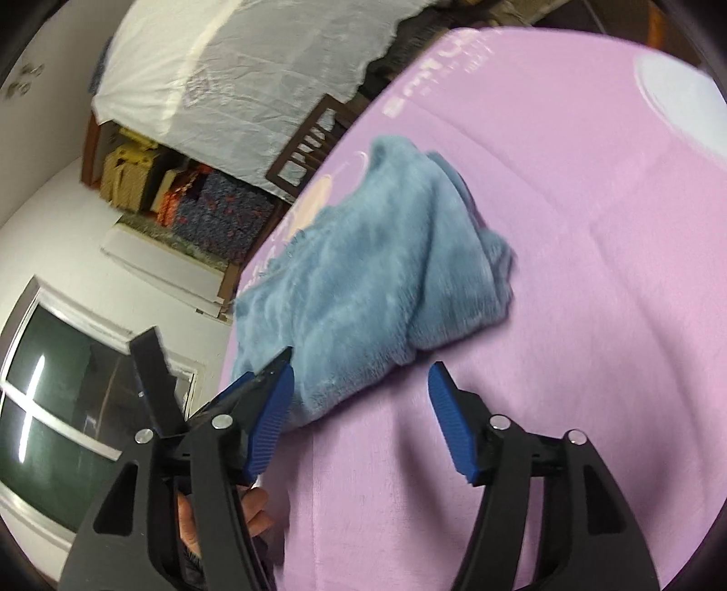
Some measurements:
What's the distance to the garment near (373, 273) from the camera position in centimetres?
17.1 cm.
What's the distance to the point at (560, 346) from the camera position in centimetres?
10.0 cm.
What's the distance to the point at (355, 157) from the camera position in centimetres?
43.3 cm.
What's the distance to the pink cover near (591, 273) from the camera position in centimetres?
9.9 cm.
